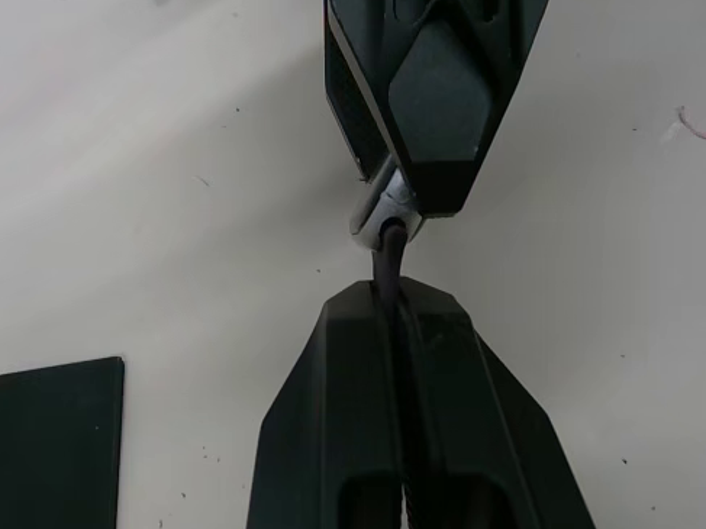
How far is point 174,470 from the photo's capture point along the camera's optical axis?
0.534ft

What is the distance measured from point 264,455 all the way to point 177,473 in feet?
0.368

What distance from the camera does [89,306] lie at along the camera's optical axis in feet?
0.622

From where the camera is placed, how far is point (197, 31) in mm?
207

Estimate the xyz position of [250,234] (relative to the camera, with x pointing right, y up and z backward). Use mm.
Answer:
(-32, 9, -174)

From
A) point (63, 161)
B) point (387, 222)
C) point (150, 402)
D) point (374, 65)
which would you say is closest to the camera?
point (374, 65)

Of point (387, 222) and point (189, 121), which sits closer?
point (387, 222)

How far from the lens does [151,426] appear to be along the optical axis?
0.169m

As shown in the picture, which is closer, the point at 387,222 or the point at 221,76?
the point at 387,222

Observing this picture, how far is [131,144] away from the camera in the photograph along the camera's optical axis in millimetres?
203

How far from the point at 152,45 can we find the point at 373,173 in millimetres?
150

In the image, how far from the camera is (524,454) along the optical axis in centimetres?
6.4

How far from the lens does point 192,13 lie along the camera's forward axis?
21.0cm

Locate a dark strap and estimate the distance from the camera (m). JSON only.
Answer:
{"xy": [389, 261], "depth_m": 0.090}

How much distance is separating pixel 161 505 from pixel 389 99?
139 millimetres

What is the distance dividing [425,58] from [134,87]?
0.562ft

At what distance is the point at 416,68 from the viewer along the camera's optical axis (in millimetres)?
71

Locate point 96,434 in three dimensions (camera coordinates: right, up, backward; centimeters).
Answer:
(-7.9, -5.2, -17.4)
